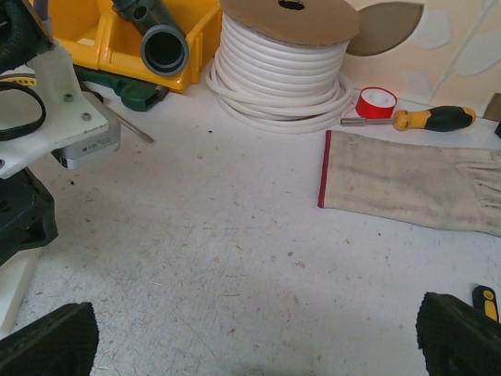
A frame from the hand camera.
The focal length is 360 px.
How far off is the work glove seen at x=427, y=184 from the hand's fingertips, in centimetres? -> 34.8 cm
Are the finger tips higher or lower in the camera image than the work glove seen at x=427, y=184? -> Lower
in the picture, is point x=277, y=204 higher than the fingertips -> Yes
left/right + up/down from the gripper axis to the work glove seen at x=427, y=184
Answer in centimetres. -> Right: 18.6 cm; down: 9.3 cm
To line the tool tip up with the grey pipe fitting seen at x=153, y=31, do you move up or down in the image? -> Up
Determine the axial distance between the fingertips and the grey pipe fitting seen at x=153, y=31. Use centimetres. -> 38.3 cm
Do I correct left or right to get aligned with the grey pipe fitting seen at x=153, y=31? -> Left
